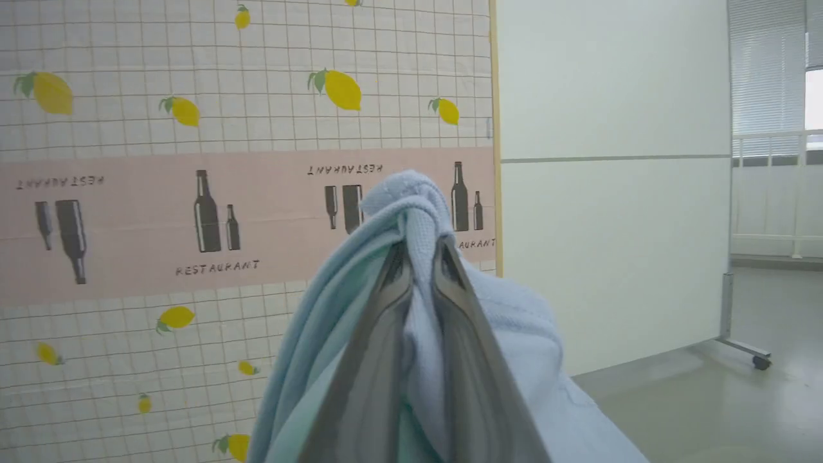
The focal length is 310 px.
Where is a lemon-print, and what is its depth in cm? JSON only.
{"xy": [344, 92], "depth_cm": 72.3}
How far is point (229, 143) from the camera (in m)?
0.69
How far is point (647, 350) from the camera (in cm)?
114.2
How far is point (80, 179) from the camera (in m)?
0.64
